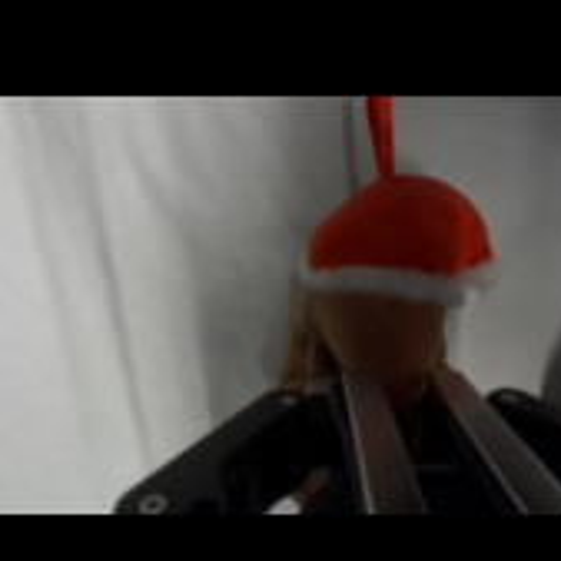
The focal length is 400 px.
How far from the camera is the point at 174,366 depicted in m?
0.22

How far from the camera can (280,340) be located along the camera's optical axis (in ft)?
0.72

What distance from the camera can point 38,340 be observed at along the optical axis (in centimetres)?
22.4

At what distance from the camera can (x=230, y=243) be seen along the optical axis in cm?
21.3

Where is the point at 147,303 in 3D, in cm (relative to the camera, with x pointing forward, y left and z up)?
(21.9, 7.2, -1.3)

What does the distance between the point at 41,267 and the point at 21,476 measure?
0.424 ft

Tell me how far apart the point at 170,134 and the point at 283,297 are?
3.91 inches

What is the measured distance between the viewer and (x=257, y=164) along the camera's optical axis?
8.16 inches

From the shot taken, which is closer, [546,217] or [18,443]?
[546,217]

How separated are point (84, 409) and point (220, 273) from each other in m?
0.11

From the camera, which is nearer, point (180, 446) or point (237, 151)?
point (237, 151)

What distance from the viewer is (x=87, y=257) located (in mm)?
217

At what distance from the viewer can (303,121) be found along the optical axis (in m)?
0.20

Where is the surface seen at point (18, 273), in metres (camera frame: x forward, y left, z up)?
(0.219, 0.140, 0.003)

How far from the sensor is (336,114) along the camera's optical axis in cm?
20.3

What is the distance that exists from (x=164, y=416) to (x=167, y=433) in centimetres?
1.1

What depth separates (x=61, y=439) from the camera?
0.762 feet

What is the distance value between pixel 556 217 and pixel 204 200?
18.0 centimetres

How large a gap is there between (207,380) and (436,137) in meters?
0.17

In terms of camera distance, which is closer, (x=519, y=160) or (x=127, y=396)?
(x=519, y=160)

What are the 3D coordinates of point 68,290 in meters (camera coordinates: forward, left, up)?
(0.219, 0.114, -0.006)
